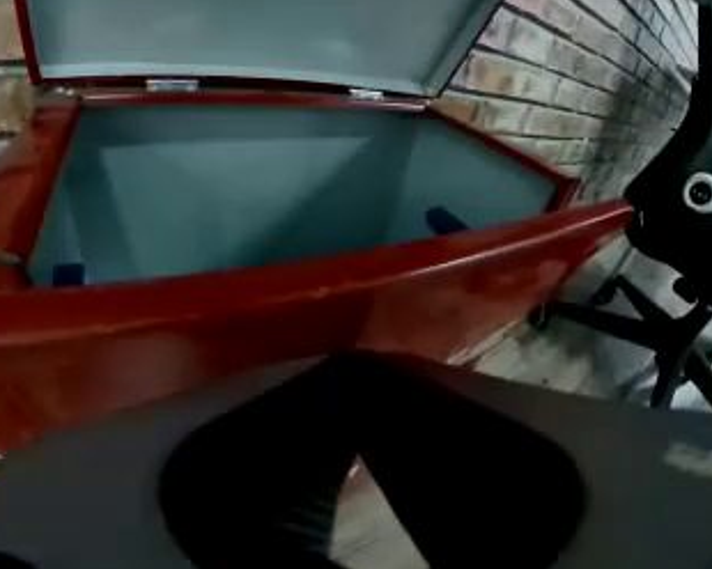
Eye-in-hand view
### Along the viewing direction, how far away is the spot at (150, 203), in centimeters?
I'd say 25.3 cm.

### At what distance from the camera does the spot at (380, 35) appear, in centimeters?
23.6 cm from the camera.

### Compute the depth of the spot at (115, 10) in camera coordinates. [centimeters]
13.7 cm, roughly.

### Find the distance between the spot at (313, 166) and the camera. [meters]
Roughly 0.309 m from the viewpoint.

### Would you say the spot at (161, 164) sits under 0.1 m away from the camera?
no

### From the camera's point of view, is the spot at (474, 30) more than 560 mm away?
no

